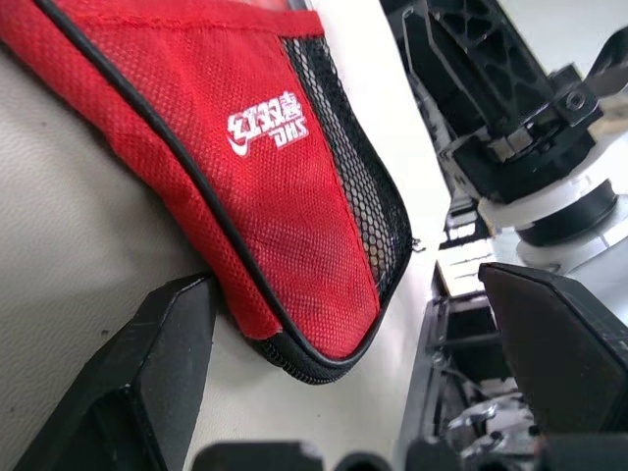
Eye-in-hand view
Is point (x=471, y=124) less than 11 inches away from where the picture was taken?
yes
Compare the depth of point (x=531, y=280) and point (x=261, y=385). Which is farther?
point (x=261, y=385)
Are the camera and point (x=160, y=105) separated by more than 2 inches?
yes
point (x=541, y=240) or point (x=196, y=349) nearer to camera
point (x=196, y=349)
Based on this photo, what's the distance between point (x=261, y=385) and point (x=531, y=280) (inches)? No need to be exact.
3 inches
